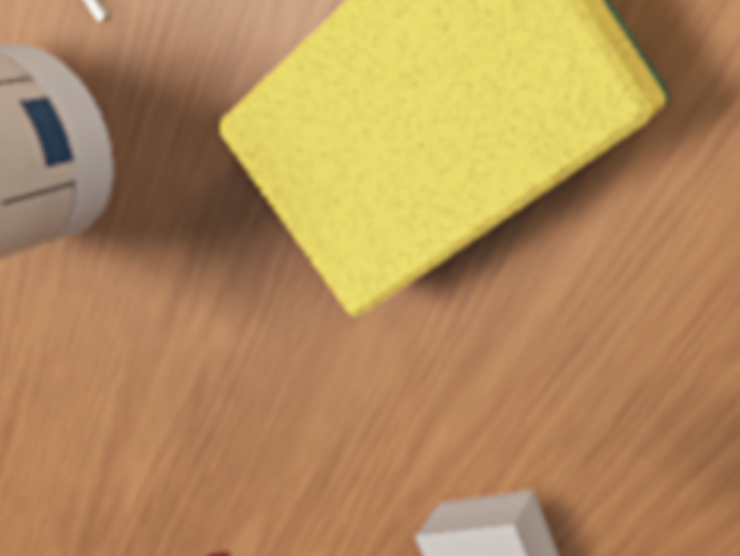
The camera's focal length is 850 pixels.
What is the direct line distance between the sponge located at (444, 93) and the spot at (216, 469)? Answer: Between the sponge located at (444, 93) and the spot at (216, 469), the distance is 17.1 centimetres.
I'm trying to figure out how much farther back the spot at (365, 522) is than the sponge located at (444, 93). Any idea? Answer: Taking the sponge located at (444, 93) as the reference, the spot at (365, 522) is farther away by 8.9 centimetres.
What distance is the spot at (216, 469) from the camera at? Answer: Looking through the camera, the spot at (216, 469) is about 30.5 centimetres away.
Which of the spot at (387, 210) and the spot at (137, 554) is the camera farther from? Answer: Of the spot at (387, 210) and the spot at (137, 554), the more remote from the camera is the spot at (137, 554).
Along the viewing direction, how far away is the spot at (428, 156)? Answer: From the lens, the spot at (428, 156) is about 19.8 centimetres away.
